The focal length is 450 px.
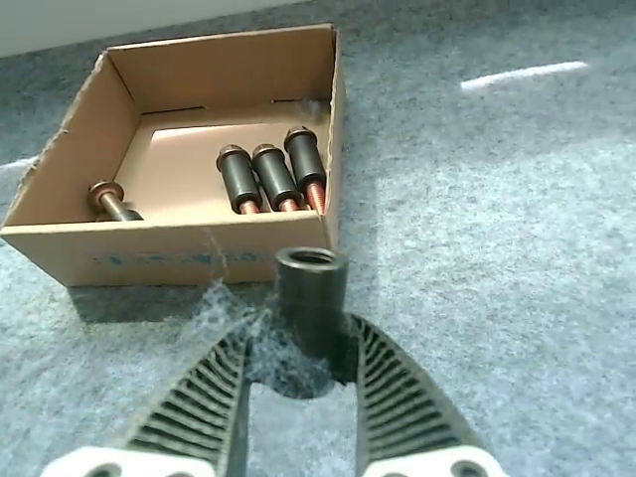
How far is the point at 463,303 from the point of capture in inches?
8.32

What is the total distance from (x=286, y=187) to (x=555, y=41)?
9.05 inches

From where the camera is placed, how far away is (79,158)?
0.870 ft

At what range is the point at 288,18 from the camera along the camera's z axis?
393 millimetres

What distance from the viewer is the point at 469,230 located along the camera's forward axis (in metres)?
0.235

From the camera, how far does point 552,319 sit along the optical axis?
0.201 meters

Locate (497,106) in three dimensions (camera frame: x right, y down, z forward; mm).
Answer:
(108, -85, 289)

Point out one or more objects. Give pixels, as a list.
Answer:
- dark cylindrical sleeve [310, 283]

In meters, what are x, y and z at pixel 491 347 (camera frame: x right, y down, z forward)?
(0.071, 0.047, 0.197)

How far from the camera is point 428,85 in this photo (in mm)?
311

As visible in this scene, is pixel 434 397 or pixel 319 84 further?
pixel 319 84

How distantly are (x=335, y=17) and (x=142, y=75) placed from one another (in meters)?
0.171

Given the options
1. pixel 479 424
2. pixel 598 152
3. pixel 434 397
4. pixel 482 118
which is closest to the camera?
pixel 434 397

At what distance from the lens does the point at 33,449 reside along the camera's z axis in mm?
197

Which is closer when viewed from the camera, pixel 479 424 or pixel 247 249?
pixel 479 424

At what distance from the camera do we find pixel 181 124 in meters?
0.320

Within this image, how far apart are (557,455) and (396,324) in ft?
0.262

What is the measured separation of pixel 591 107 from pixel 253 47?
8.42 inches
